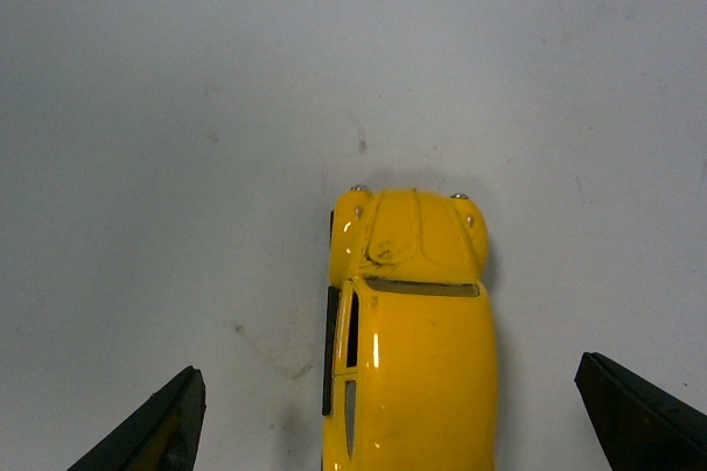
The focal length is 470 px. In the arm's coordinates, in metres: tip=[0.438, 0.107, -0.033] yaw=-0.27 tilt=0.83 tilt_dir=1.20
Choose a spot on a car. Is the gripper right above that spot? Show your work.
Car: at (410, 367)
Going straight down, the gripper lands at: (366, 372)
Error right in the picture: about 0.010 m
Error up in the picture: about 0.002 m
Picture right, in the arm's axes = (cos(yaw), sin(yaw)) = (cos(-0.27), sin(-0.27)) = (0.964, -0.267)
Picture up, in the arm's axes = (-sin(yaw), cos(yaw)) = (0.267, 0.964)
Move = error right * picture right + error up * picture up = 0.010 * (0.964, -0.267) + 0.002 * (0.267, 0.964) = (0.010, -0.001) m
Goal = tip + move = (0.438, 0.107) + (0.010, -0.001) = (0.448, 0.106) m
Length of the move = sqrt(0.010^2 + (-0.001)^2) = 0.010 m
Lined up (within 0.02 m)? 0.010 < 0.02, so yes
